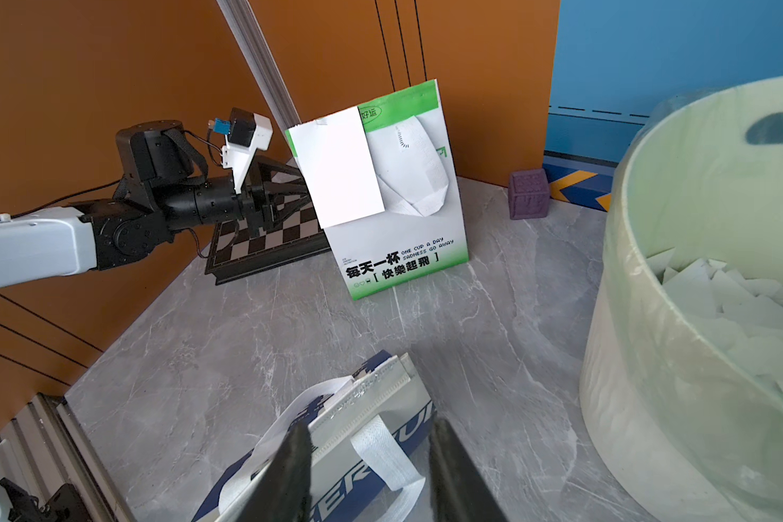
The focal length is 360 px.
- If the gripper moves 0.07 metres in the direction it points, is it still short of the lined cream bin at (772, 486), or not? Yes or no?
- no
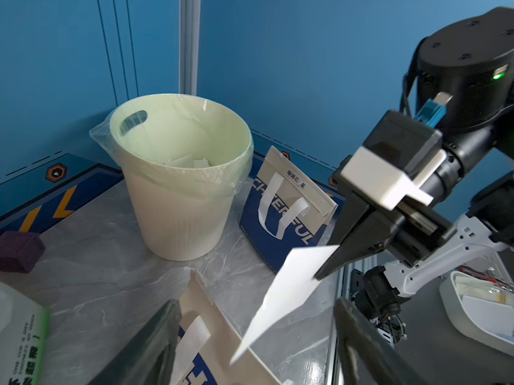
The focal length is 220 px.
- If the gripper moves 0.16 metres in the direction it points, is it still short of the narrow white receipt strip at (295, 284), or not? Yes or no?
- no
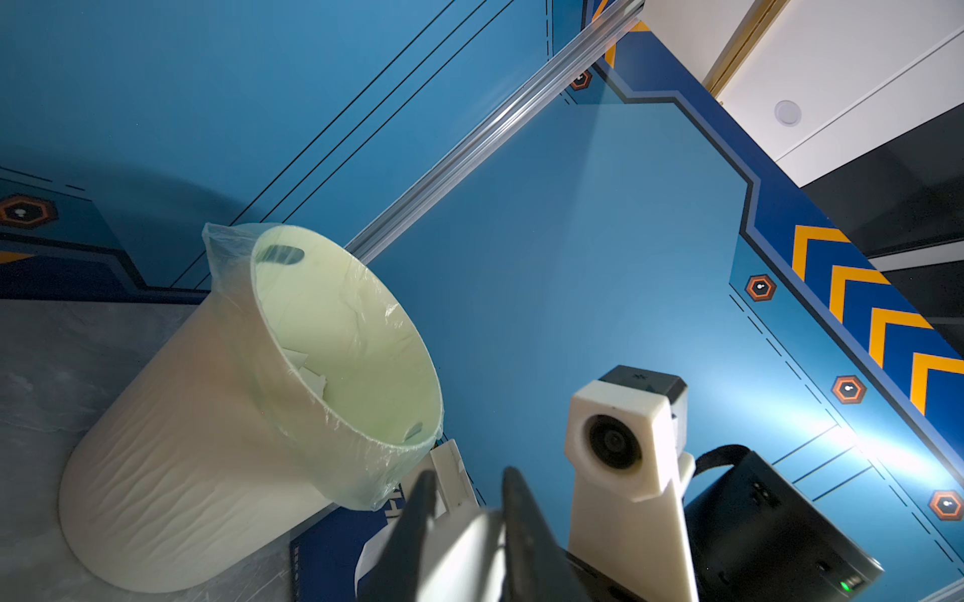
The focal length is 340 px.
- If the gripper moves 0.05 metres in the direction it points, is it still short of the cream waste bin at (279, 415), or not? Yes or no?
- yes
